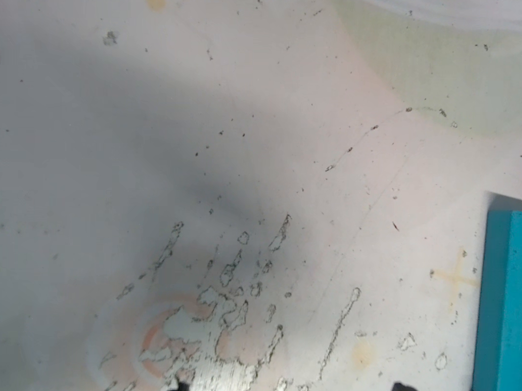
The forward offset of the light blue block located at <510, 331> from the gripper's fingertips along the tool axis is 2.1 inches.
Lining my fingers up with the light blue block located at <510, 331> takes a sideways move of 4.2 inches right.
